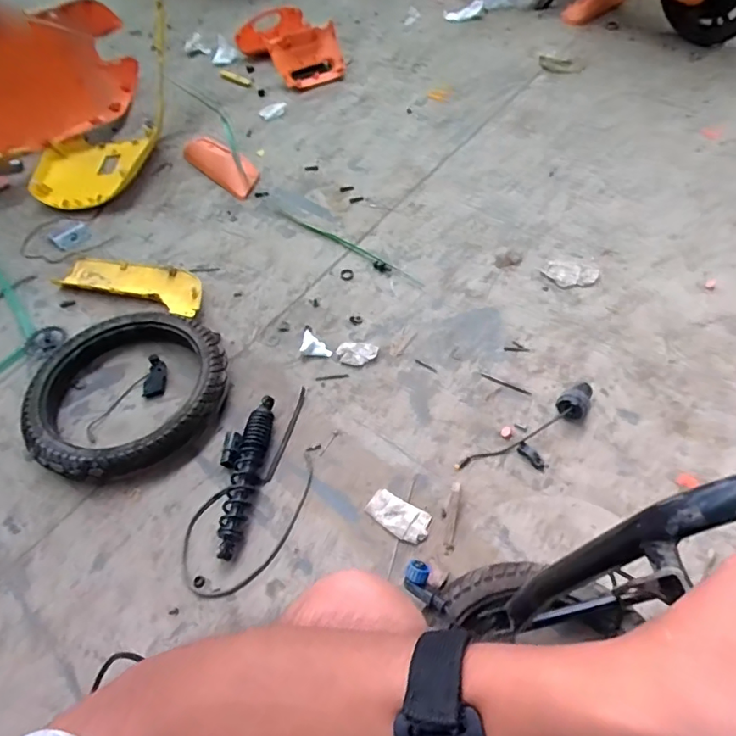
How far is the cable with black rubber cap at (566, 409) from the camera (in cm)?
91.1
